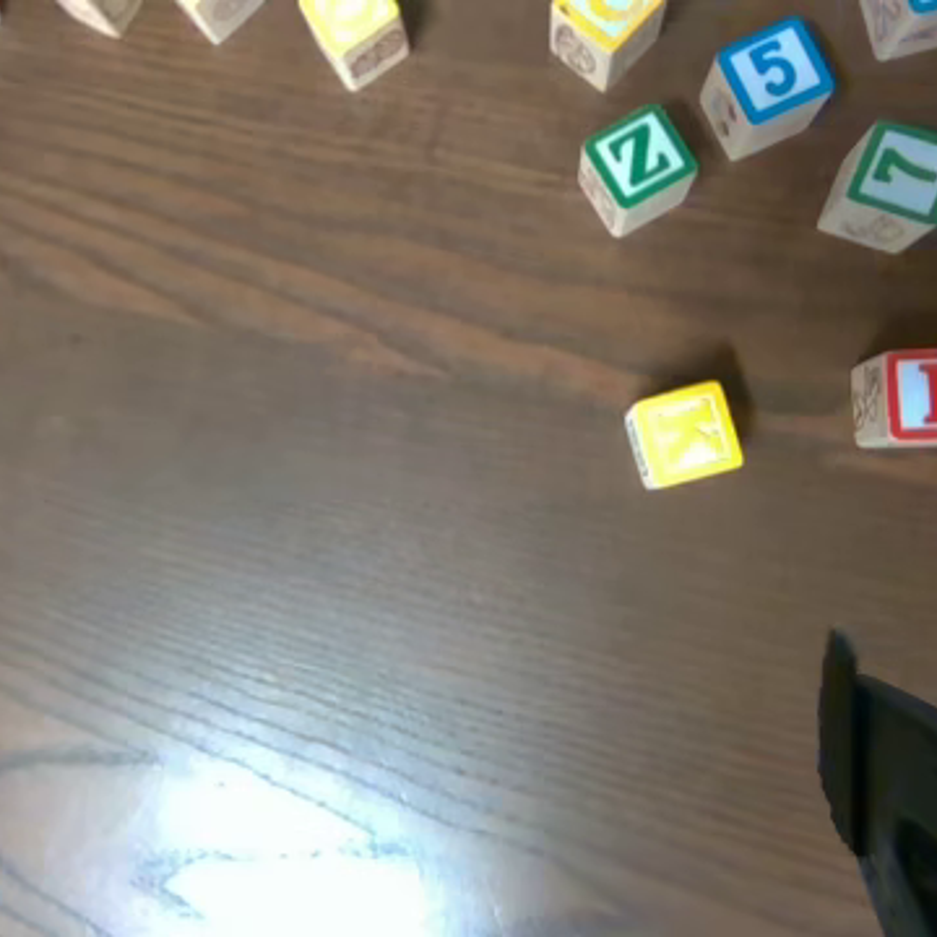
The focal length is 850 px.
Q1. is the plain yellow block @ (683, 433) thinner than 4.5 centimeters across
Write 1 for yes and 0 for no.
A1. 1

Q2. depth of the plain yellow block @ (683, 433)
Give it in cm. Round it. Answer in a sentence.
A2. Seen from the camera, the plain yellow block @ (683, 433) lies at a depth of 29 centimeters.

